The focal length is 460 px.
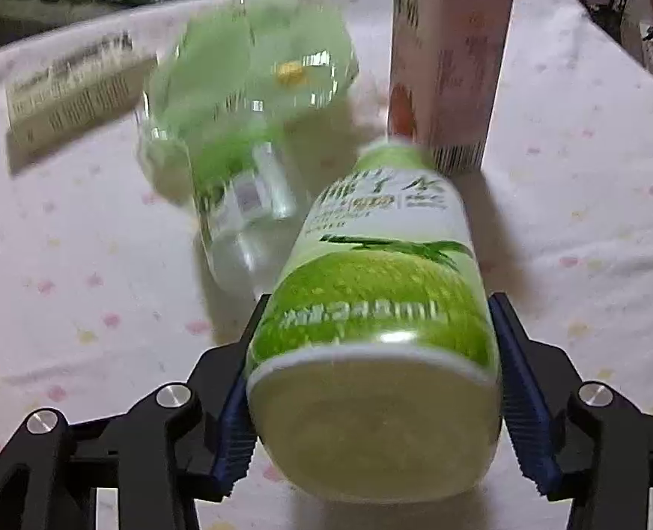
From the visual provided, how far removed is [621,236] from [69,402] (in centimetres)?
27.4

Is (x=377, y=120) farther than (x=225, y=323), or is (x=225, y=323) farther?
(x=377, y=120)

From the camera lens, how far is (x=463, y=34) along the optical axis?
0.17 metres

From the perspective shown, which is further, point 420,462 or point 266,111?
point 266,111

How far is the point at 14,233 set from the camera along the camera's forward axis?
0.751ft

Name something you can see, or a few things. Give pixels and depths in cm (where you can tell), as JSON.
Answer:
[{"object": "pink milk carton", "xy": [449, 40], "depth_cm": 17.2}, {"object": "crumpled green plastic bag", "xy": [254, 69], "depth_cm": 23.7}, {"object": "clear bottle", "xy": [247, 212]}, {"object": "flat box", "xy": [71, 92], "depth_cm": 26.5}, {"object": "green coconut-water bottle", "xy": [382, 302]}]

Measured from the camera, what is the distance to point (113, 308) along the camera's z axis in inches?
7.79

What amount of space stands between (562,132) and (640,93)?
115mm

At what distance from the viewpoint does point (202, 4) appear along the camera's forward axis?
36.4cm

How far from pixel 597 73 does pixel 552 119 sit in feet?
0.33

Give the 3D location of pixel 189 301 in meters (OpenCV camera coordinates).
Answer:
(-0.061, 0.017, 0.199)

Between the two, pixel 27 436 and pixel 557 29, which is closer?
pixel 27 436

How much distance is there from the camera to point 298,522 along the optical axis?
0.463 feet

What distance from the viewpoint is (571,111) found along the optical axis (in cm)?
27.2

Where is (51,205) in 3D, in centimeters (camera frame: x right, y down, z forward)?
(-16.7, -2.9, 24.1)

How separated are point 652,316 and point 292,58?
0.752 feet

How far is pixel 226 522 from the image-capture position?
141 millimetres

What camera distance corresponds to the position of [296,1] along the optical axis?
0.27 meters
